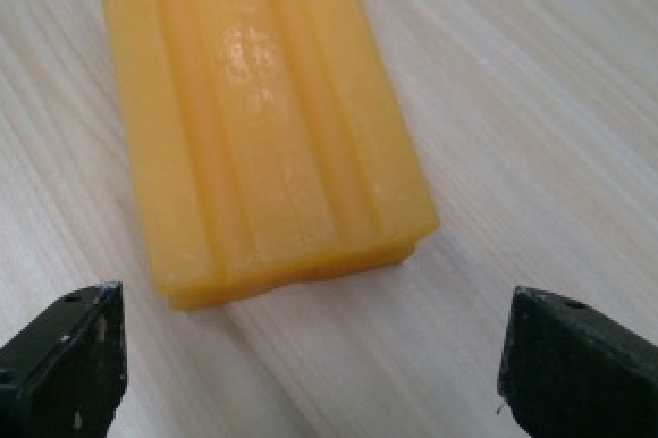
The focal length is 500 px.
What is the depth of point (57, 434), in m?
0.07
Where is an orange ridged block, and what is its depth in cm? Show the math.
Location: (284, 198)
Opposite edges: (129, 158), (398, 105)
Apparent span = √((398 − 129)² + (158 − 105)²) = 274 px
Physical span ≈ 7.4 cm
Depth = focal length × physical span ÷ apparent span = 500 × 7.4 ÷ 274 = 13.5 cm
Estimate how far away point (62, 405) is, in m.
0.07
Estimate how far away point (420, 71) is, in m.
0.17
